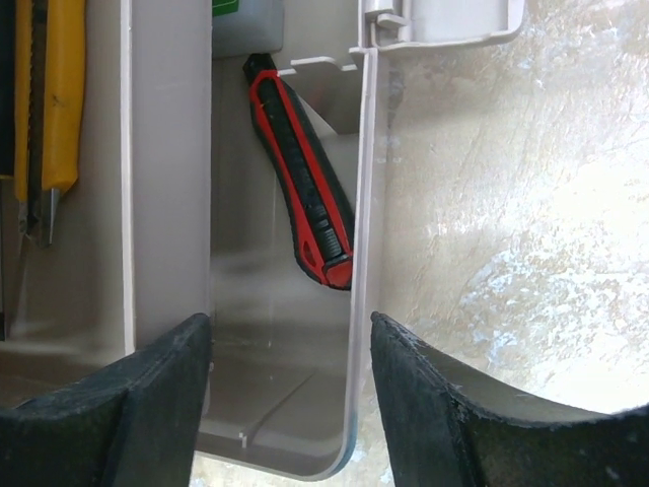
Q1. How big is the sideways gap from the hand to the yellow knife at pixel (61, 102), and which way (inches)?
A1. left by 3.5 in

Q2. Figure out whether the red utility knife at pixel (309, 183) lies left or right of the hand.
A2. right

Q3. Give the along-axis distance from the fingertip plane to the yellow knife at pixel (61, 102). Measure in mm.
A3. about 76 mm

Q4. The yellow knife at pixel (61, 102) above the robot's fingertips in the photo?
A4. yes

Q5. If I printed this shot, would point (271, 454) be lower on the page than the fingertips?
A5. yes

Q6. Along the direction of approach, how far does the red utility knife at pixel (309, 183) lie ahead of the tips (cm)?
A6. about 12.3 cm

